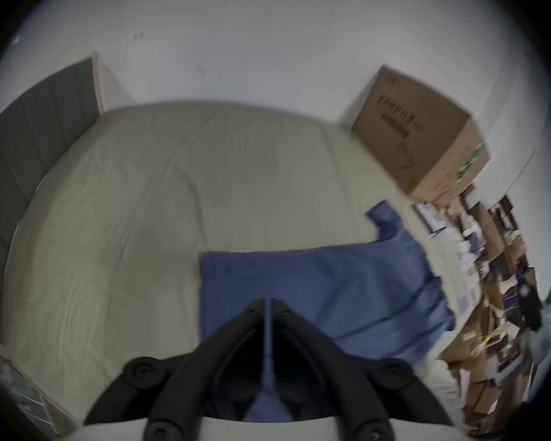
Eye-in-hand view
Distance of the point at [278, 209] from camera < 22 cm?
no
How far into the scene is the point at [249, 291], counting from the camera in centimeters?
25 cm
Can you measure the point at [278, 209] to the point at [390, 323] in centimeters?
35 cm
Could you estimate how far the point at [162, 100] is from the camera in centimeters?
53 cm
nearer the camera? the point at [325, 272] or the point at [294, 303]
the point at [294, 303]
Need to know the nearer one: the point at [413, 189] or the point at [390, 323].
the point at [390, 323]
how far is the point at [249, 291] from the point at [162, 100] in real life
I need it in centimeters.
80 cm
